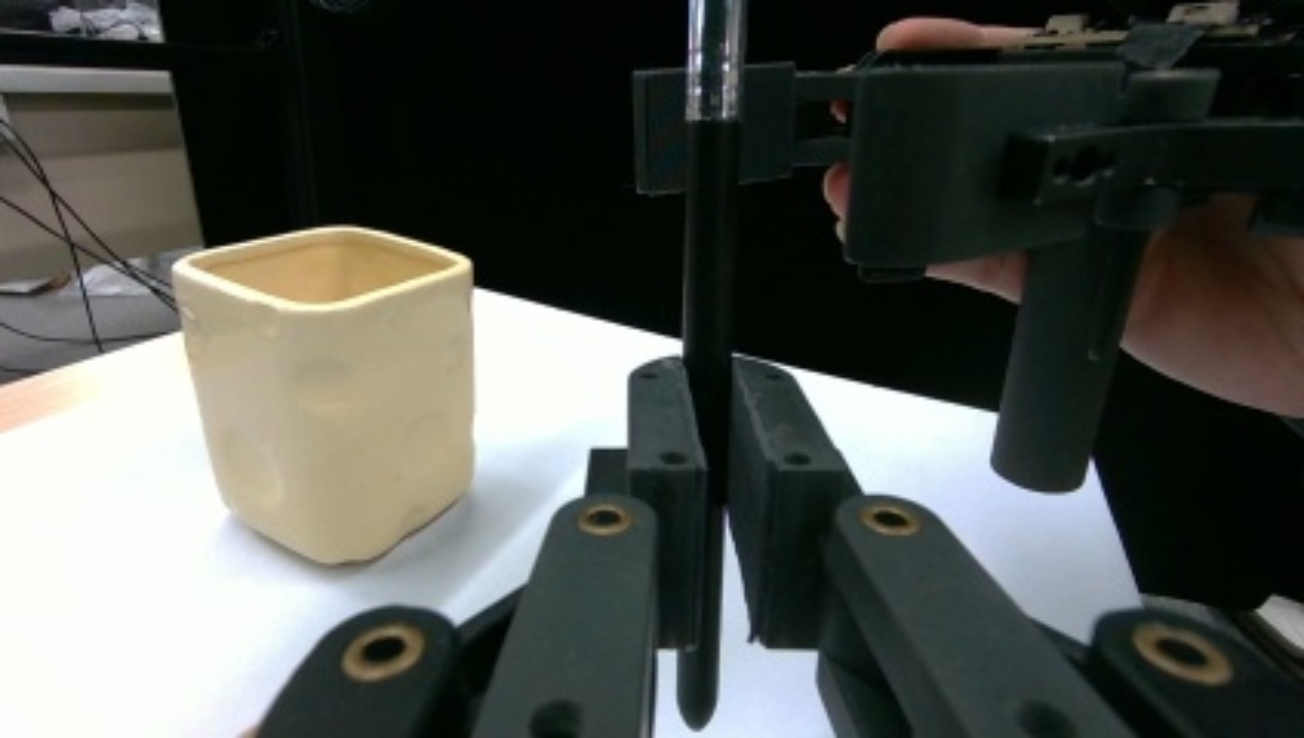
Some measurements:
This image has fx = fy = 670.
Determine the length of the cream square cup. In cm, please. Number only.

13

